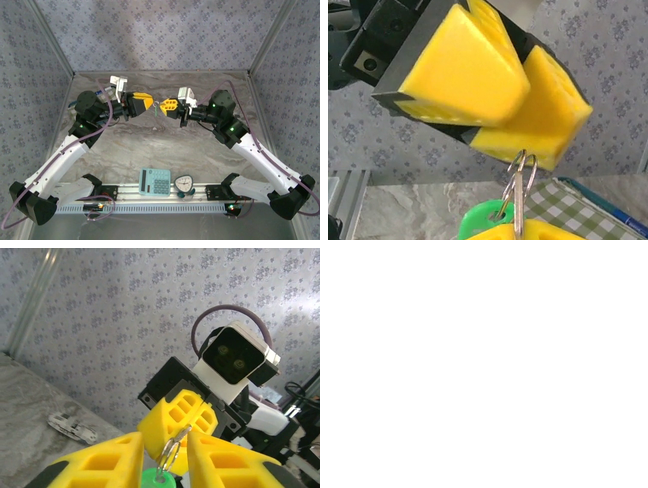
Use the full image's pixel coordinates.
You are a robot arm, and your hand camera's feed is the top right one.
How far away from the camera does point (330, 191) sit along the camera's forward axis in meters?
0.714

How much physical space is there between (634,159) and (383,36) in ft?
2.911

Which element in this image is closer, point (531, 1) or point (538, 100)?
point (538, 100)

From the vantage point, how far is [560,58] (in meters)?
0.733

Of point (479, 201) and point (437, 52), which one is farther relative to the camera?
point (479, 201)

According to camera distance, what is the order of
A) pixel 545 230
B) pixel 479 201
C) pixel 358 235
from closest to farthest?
pixel 545 230, pixel 358 235, pixel 479 201

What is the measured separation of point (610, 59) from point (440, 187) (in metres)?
0.484

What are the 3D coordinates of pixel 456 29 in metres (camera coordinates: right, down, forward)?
(-0.009, -0.028, 0.104)

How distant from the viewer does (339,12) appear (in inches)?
10.67

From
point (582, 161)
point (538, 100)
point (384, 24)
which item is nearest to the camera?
point (538, 100)

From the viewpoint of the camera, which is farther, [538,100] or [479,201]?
[479,201]

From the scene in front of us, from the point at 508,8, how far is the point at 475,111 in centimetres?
9.7

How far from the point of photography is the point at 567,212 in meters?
0.687

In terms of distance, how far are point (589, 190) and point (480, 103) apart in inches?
27.84

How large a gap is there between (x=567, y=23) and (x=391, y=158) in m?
0.493

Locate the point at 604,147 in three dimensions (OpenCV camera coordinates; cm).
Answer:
(30.8, 7.3, 86.6)

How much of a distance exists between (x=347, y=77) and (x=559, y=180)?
61.7cm

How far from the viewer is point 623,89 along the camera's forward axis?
795mm

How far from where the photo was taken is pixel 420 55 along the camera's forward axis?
107mm

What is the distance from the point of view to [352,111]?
0.718 m

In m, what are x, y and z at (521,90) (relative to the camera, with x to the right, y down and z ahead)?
(0.010, -0.009, 0.098)

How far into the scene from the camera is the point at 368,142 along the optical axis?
0.755 metres

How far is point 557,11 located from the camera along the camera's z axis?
2.247ft
